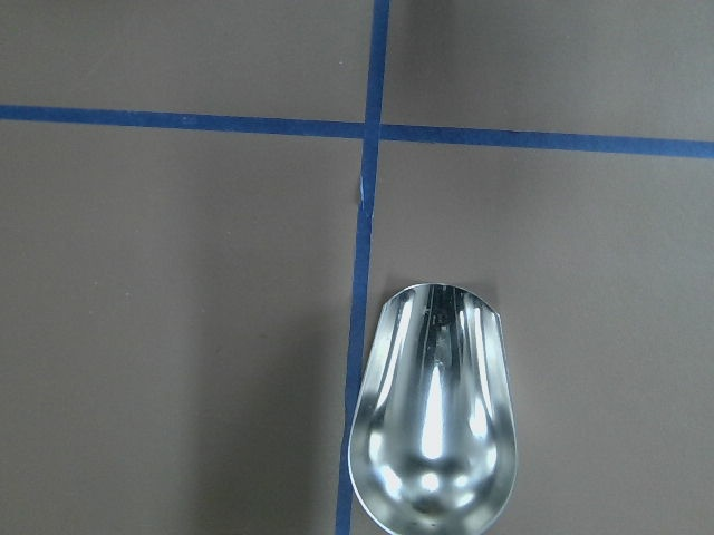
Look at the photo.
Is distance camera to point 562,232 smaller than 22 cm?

no

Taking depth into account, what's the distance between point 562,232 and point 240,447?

25 cm

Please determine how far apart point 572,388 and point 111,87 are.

36 cm

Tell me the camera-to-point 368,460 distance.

32 cm

